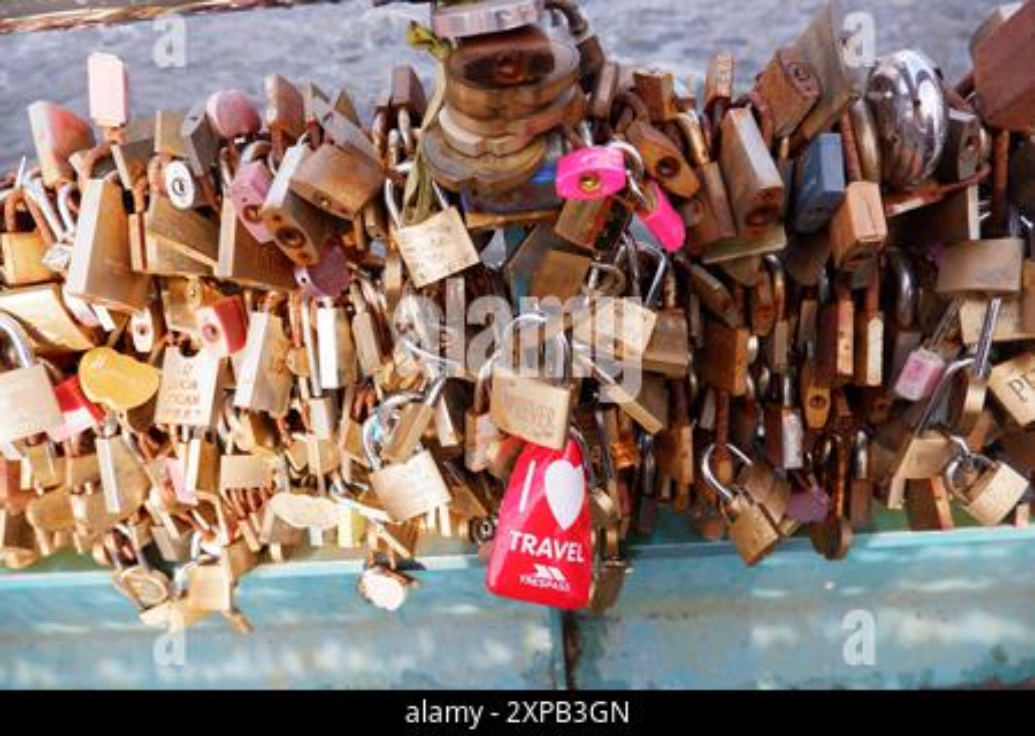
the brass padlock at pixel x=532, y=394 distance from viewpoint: 70.2 centimetres.
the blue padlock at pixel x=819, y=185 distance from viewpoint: 67.9 centimetres.
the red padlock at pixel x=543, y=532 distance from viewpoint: 71.6 centimetres.
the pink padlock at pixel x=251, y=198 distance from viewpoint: 71.2 centimetres.
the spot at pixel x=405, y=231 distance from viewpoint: 70.1 centimetres.
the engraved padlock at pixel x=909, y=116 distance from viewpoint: 68.3 centimetres.
